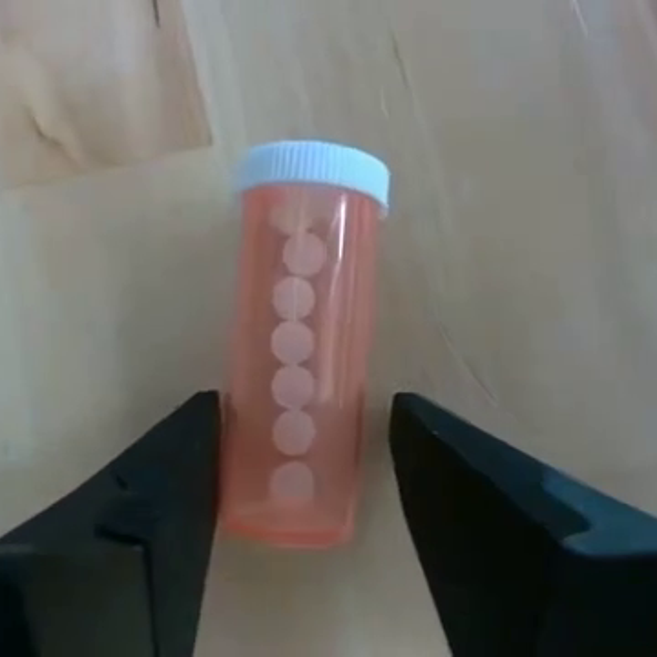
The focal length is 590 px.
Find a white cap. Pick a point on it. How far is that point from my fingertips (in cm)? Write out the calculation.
Where the fingertips would meet: at (320, 424), depth ≈ 10.9 cm
White cap: at (322, 163), depth ≈ 9.2 cm
Forward = object depth - fingertip depth = 9.2 - 10.9 = -1.7 cm
Right of the fingertips ≈ -0.1 cm
Down from the fingertips ≈ -4.4 cm
Total distance = √(forward² + right² + down²) = √((-1.7)² + (-0.1)² + (-4.4)²) = 4.7 cm
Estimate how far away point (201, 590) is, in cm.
8.5
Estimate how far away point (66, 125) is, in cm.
11.3
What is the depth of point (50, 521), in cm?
6.2
